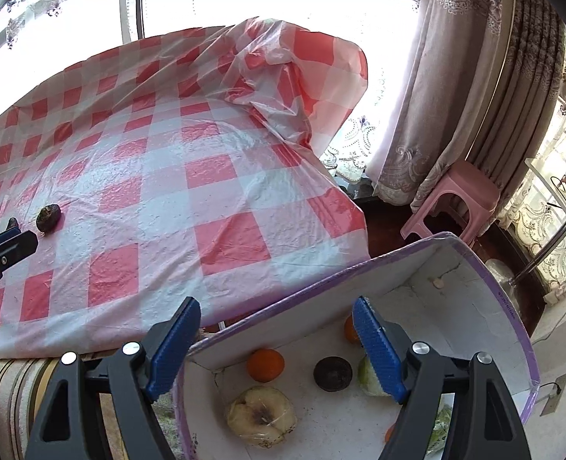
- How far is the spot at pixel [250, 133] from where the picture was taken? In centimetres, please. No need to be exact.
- Around 32 centimetres.
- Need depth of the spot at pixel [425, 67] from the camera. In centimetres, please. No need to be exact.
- Estimated at 60 centimetres.
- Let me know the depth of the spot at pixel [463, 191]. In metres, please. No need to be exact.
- Maybe 0.76 metres.
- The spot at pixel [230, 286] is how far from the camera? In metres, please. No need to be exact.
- Somewhere near 0.17 metres.
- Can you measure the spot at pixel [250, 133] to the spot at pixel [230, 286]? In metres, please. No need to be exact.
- 0.24 metres or so.
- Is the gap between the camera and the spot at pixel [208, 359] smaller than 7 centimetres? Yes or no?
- No.
